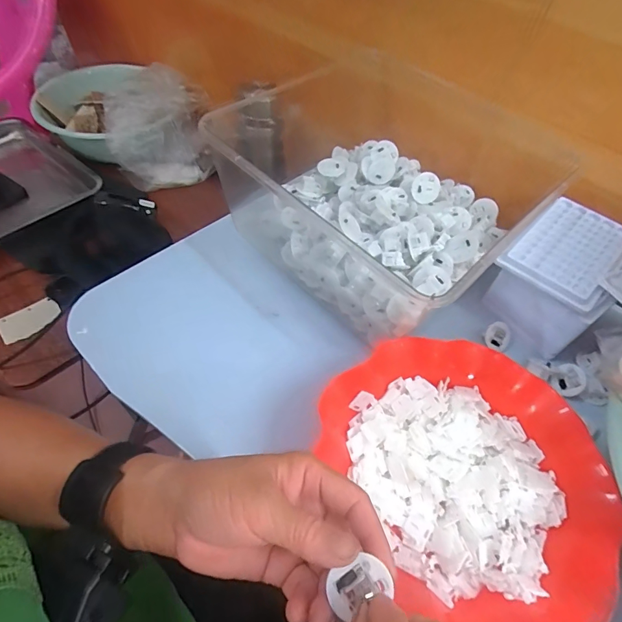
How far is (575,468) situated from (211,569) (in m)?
0.284

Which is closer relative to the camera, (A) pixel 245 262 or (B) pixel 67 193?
(A) pixel 245 262

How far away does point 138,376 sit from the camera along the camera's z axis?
402 millimetres

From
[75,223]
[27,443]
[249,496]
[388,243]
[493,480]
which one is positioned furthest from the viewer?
[75,223]

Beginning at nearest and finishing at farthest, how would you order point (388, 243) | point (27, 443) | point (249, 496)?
1. point (249, 496)
2. point (27, 443)
3. point (388, 243)

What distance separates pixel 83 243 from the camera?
2.183ft

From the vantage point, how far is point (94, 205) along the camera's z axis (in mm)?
688

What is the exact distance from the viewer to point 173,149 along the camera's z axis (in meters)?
0.798

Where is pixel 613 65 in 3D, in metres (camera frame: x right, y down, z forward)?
(0.355, -0.288, 0.476)

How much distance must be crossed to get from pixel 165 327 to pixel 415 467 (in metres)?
0.281

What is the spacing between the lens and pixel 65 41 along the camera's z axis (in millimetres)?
1195

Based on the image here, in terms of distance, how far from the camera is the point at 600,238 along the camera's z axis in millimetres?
425

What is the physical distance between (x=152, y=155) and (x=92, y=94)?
0.170 meters

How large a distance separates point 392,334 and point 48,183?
0.751 meters

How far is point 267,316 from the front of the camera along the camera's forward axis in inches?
17.15

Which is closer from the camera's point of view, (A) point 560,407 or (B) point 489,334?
(A) point 560,407

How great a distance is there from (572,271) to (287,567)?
0.368 m

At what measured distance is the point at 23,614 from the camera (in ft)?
0.655

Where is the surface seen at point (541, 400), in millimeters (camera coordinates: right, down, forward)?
(197, 76, 346)

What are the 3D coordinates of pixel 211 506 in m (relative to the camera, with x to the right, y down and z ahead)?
(-0.055, 0.107, 0.223)

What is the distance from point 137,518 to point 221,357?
195 millimetres

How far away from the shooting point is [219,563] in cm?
23.0
